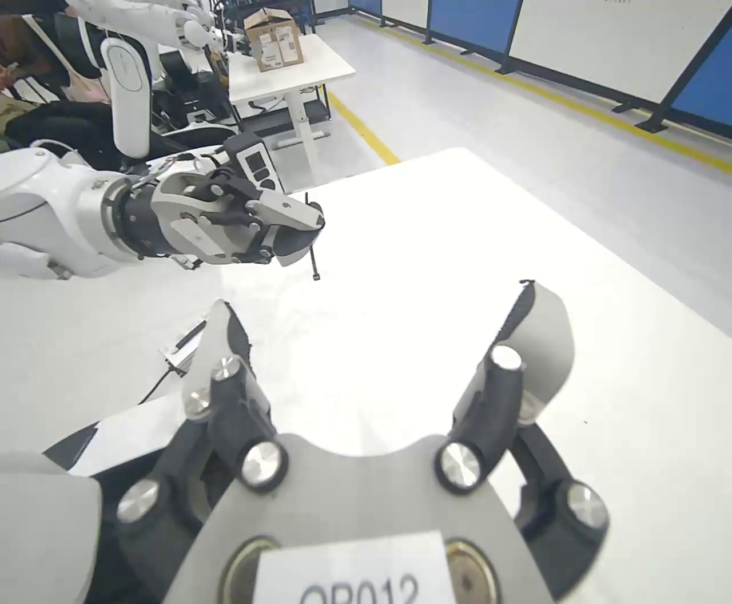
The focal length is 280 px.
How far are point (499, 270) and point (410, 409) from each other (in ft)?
0.805

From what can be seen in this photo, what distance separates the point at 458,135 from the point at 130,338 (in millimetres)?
2276

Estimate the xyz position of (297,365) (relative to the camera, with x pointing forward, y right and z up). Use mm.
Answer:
(332, -92, -97)

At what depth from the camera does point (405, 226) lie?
46.4 cm

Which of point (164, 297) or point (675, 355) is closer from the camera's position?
point (675, 355)

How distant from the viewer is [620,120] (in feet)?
5.498

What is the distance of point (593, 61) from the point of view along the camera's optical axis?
5.756 feet

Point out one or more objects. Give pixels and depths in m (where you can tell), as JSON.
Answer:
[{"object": "thin black zip tie", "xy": [313, 259]}, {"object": "white bench", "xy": [457, 241], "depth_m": 0.435}]

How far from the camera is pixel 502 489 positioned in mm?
246

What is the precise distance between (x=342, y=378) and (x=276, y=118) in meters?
2.537

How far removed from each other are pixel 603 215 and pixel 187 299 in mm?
2117

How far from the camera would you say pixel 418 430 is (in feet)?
0.919

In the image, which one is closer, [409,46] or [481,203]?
[481,203]

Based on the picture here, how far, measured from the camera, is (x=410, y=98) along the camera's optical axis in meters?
2.184

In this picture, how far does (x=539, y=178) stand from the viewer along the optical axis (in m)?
1.471

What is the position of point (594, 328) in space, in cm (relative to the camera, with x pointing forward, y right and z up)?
(33.0, 28.6, -4.8)

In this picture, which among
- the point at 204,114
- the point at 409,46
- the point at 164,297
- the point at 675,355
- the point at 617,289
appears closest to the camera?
the point at 675,355

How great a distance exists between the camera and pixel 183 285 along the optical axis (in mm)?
1351
